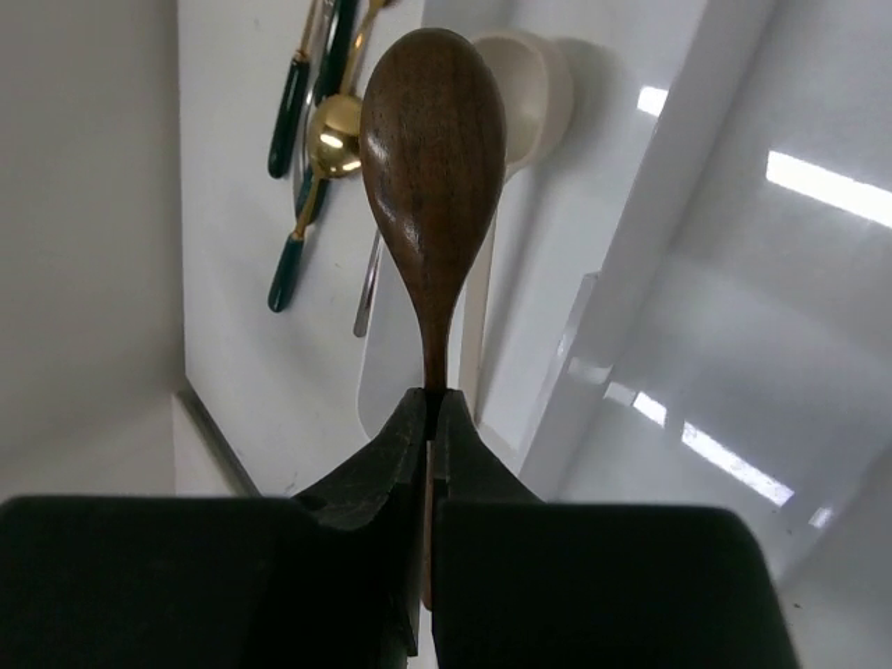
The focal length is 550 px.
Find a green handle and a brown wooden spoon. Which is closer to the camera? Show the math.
Green handle: pixel (298, 70), depth ≈ 32.6 cm
Brown wooden spoon: pixel (432, 124), depth ≈ 11.2 cm
Depths: 11.2 < 32.6
Closer: brown wooden spoon
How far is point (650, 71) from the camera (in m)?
0.176
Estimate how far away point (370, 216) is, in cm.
31.1
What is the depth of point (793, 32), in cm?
14.5
